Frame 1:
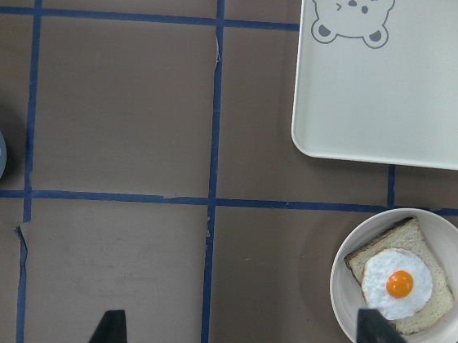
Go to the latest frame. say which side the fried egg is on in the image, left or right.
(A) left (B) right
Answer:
(B)
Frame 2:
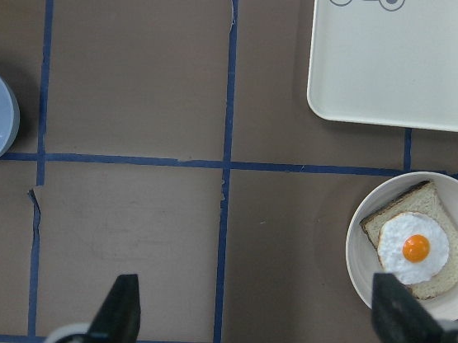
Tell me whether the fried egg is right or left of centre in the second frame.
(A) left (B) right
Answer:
(B)
